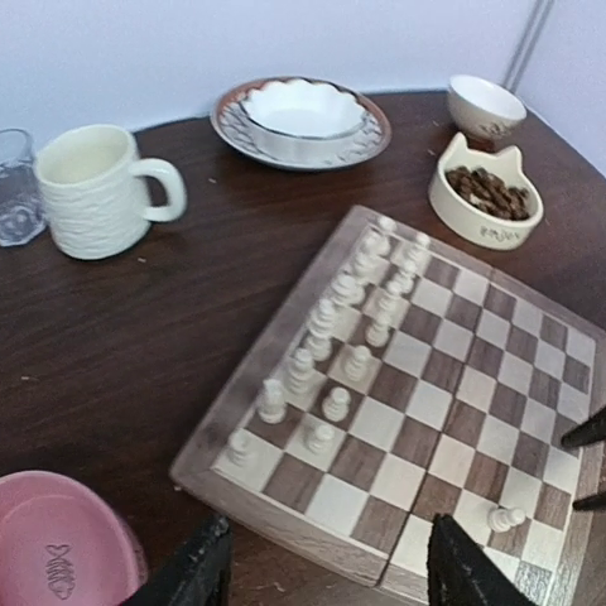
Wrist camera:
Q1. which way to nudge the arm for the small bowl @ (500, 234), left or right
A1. right

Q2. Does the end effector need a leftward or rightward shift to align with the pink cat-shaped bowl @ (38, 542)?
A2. left

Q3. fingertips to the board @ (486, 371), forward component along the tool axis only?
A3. 20.4 cm

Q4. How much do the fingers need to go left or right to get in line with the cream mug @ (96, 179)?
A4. left by 18.0 cm

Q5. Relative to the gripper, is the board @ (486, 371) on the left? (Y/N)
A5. N

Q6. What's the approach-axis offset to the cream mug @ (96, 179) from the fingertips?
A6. 23.8 cm

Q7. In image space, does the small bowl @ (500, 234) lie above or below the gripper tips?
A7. above

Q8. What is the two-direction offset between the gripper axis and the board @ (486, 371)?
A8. right by 12.1 cm, down by 8.1 cm

